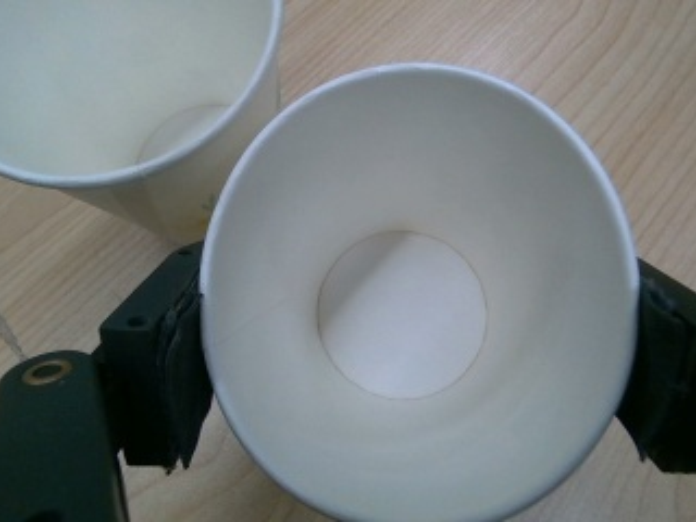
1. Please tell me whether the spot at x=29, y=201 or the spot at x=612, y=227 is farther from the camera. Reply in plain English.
That's the spot at x=29, y=201.
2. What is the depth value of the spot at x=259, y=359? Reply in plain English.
It's 9.0cm away.
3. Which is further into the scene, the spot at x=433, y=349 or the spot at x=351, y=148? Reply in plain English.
the spot at x=433, y=349
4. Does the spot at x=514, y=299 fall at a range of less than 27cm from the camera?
yes
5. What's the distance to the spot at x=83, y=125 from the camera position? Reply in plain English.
It's 13.7cm away.
